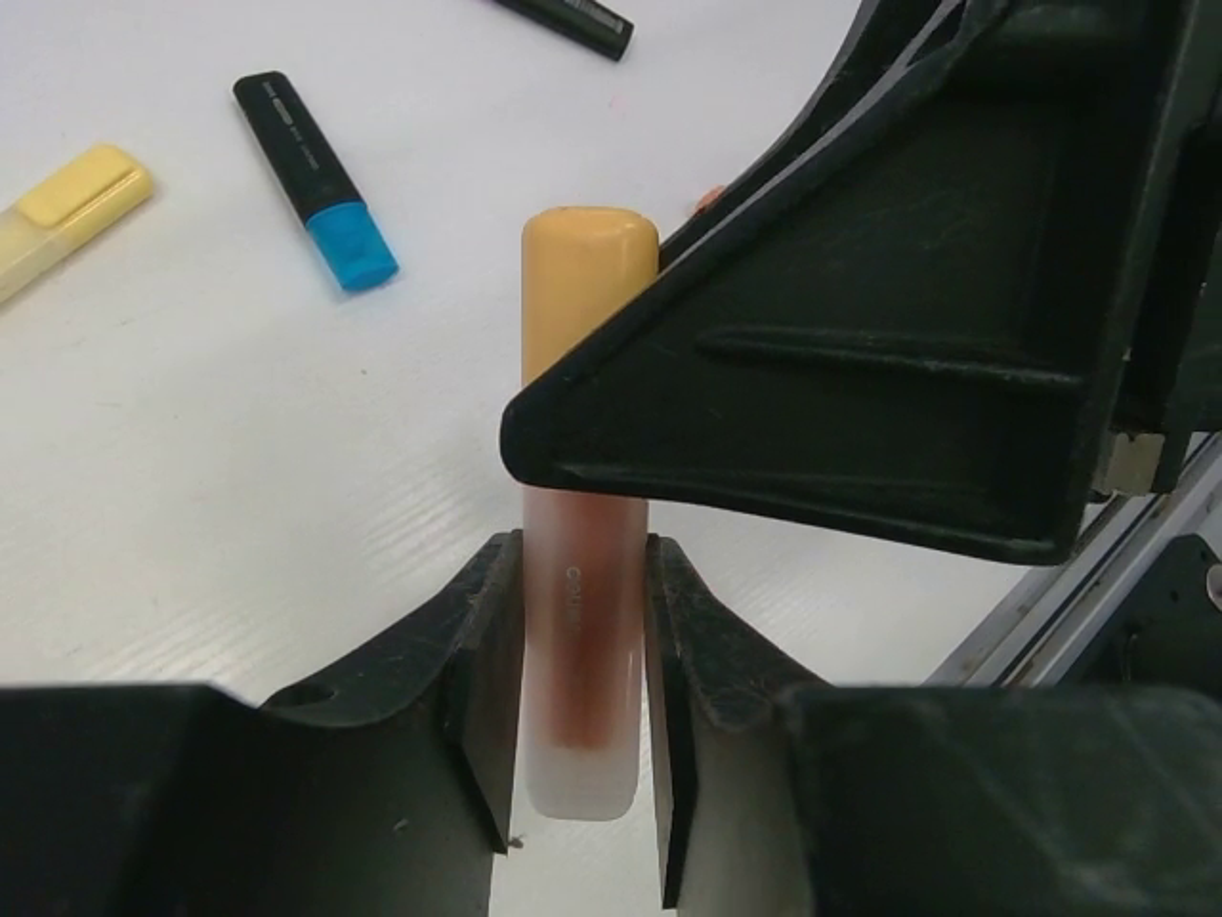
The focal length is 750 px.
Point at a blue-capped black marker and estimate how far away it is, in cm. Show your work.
Location: (333, 211)
Edges: (255, 75), (375, 286)
Size in pixels = sqrt((375 - 255)**2 + (286 - 75)**2) = 243 px
True size ~ 10.5 cm
Depth = focal length * true size / size in pixels = 750 * 10.5 / 243 = 32.4 cm
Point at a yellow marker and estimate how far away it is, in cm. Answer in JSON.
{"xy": [104, 182], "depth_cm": 27.7}
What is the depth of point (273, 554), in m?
0.28
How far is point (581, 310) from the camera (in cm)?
12.7
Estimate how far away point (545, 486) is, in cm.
11.8
